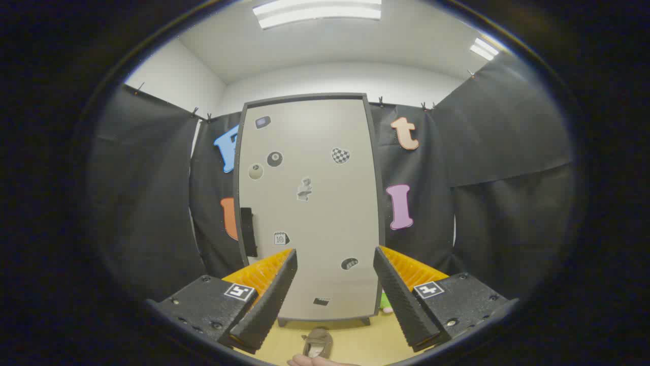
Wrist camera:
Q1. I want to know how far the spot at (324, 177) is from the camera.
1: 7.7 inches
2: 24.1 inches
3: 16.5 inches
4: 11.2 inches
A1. 3

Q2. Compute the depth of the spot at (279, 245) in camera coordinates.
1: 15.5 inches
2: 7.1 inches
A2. 1

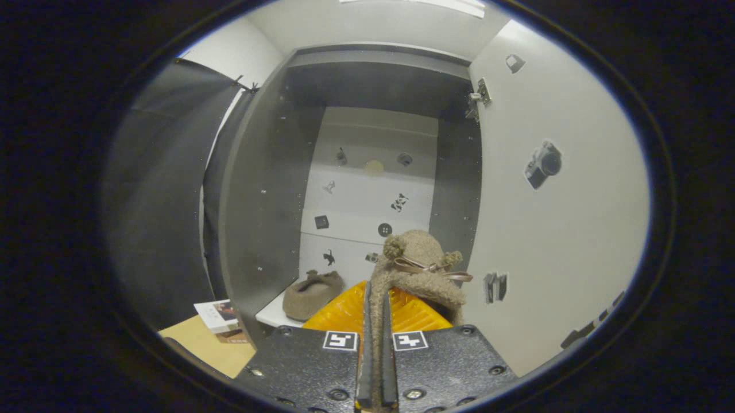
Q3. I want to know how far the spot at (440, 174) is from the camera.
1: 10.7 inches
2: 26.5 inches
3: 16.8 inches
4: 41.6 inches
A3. 3

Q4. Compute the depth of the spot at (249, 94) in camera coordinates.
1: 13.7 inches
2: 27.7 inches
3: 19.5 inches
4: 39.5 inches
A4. 2

